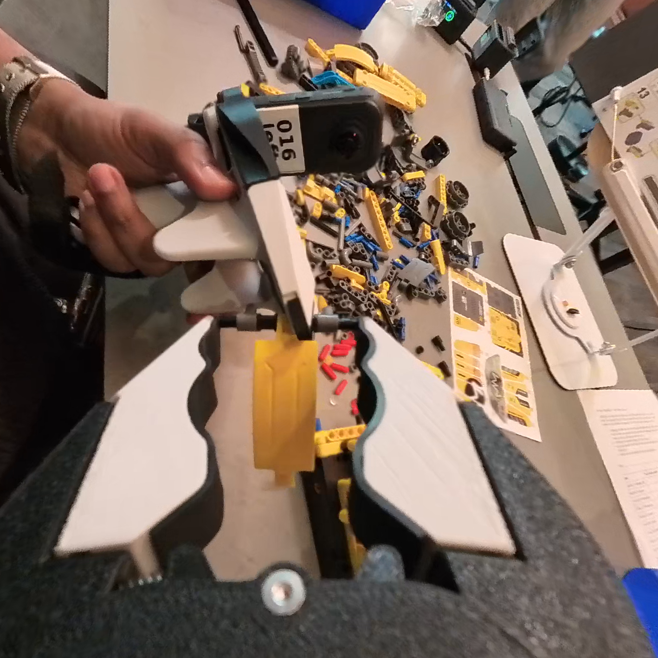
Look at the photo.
Prompt: What's the distance from my viewpoint to the spot at pixel (x=550, y=318)?
Response: Roughly 0.53 metres.

Prompt: The spot at pixel (x=415, y=316) or the spot at pixel (x=501, y=545): which one is nearer the camera?
Response: The spot at pixel (x=501, y=545) is closer.

Prompt: Compute the depth of the spot at pixel (x=149, y=563) in camera coordinates.
Response: 0.06 metres.

Prompt: From where this photo was taken, how far away is the spot at pixel (x=315, y=507)?
Response: The spot at pixel (x=315, y=507) sits about 0.24 metres away.

Prompt: What is the distance between the camera and the spot at pixel (x=655, y=230)?
Response: It's roughly 0.40 metres from the lens.

Prompt: Tell me the distance from the viewpoint to the spot at pixel (x=168, y=89).
Response: Estimated at 0.33 metres.

Prompt: distance the spot at pixel (x=168, y=89) and the spot at pixel (x=501, y=545)
Response: ~0.40 metres

